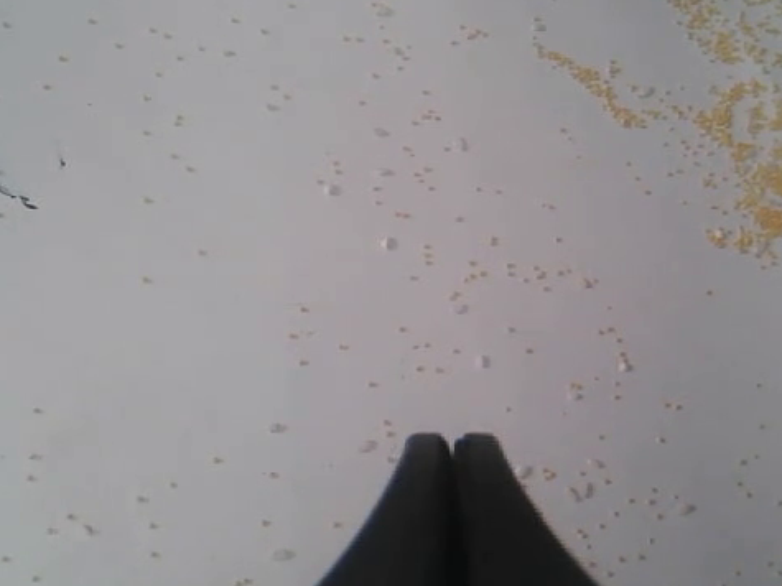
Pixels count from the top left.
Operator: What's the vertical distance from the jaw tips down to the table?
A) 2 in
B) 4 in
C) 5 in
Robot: C)
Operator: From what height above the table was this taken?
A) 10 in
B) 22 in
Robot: A)
